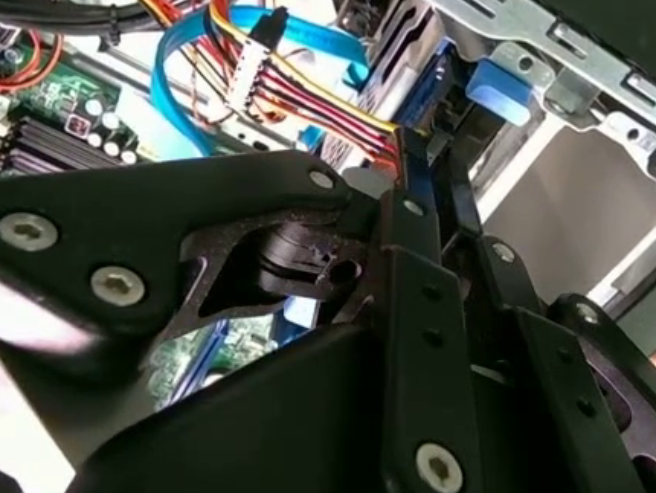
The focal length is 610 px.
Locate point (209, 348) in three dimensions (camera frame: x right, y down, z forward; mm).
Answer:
(-75, 65, 400)

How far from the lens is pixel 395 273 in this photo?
9.3 centimetres

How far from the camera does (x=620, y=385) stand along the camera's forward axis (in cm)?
10.6

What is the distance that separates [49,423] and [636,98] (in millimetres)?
134

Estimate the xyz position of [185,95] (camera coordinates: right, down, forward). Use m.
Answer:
(-0.073, -0.078, 0.315)

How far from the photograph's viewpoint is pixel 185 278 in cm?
9.4

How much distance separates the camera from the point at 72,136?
317mm

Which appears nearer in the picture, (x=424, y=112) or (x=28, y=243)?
(x=28, y=243)

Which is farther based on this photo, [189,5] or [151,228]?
[189,5]

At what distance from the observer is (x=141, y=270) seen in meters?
0.076

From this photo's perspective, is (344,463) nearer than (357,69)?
Yes

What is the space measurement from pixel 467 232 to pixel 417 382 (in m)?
0.061

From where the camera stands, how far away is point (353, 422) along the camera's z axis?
7.6 cm

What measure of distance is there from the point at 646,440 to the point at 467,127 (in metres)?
0.090

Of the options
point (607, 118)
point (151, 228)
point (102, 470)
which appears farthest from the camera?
point (607, 118)

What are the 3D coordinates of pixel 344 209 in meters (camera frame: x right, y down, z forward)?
(0.003, -0.007, 0.114)

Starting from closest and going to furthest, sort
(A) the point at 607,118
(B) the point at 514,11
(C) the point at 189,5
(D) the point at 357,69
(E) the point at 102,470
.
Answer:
(E) the point at 102,470 < (B) the point at 514,11 < (A) the point at 607,118 < (D) the point at 357,69 < (C) the point at 189,5

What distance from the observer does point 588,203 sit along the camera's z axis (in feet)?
0.743

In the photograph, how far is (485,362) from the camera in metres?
0.102

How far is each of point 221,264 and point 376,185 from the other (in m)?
0.047

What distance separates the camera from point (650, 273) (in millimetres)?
162

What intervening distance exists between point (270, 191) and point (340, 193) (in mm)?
16
